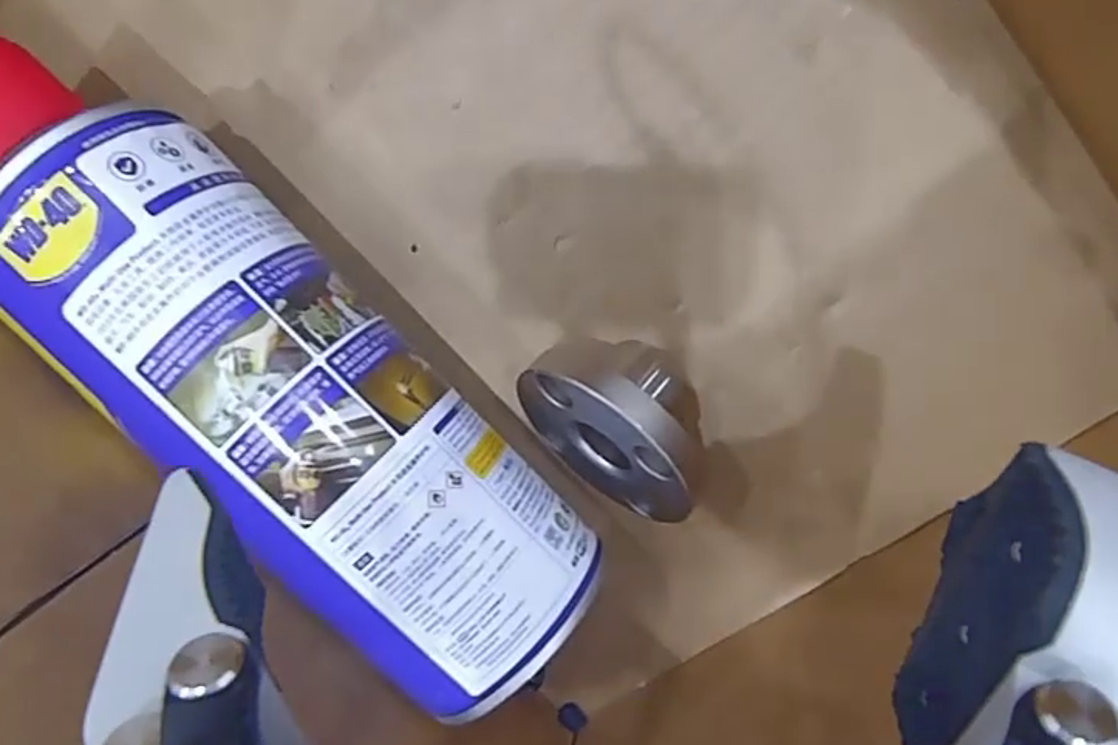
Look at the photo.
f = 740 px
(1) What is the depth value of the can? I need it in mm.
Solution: I'd estimate 156mm.
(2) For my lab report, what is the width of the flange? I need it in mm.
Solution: Somewhere near 50mm.
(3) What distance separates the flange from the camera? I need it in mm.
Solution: The depth is 178mm.
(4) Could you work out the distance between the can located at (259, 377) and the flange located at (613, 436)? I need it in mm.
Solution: Straight line: 79mm.
